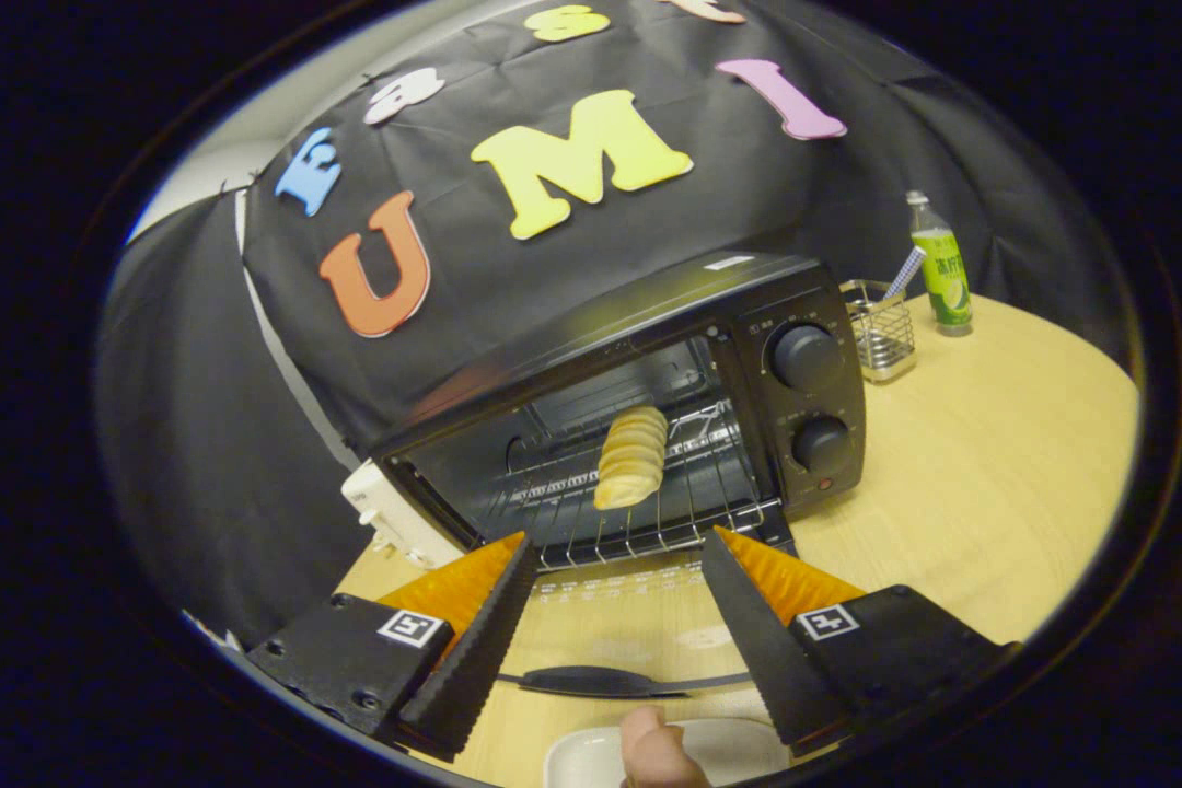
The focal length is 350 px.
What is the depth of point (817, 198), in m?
0.495
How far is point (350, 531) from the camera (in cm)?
63.1
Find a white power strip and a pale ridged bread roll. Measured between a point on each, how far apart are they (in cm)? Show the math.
White power strip: at (385, 509), depth ≈ 25.1 cm
Pale ridged bread roll: at (629, 458), depth ≈ 23.3 cm
Offset in the image plane ≈ 22.9 cm
Depth offset = 25.1 − 23.3 = 1.8 cm
Total distance = √(offset in the image plane² + depth offset²) = √(22.9² + 1.8²) = 23.0 cm
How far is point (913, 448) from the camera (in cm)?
21.5
